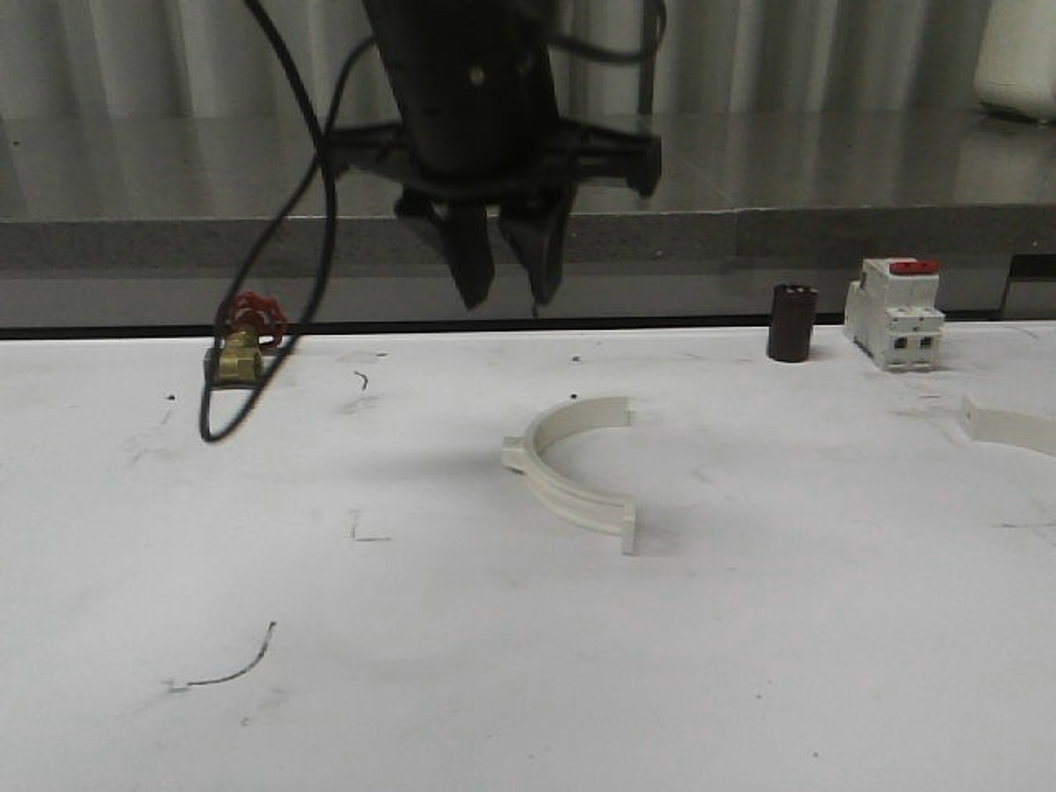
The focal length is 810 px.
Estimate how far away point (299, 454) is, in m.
0.48
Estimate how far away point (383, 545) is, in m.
0.40
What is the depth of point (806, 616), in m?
0.35
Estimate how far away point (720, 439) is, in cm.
49.3
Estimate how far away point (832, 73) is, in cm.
122.6
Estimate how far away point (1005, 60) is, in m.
1.03
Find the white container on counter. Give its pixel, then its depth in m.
(1015, 70), 1.014 m
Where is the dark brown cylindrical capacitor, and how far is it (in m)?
(794, 306), 0.576 m
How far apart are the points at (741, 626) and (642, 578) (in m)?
0.05
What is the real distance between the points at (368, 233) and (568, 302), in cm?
16.8
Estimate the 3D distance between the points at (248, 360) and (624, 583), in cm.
32.3
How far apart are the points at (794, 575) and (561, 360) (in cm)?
28.0
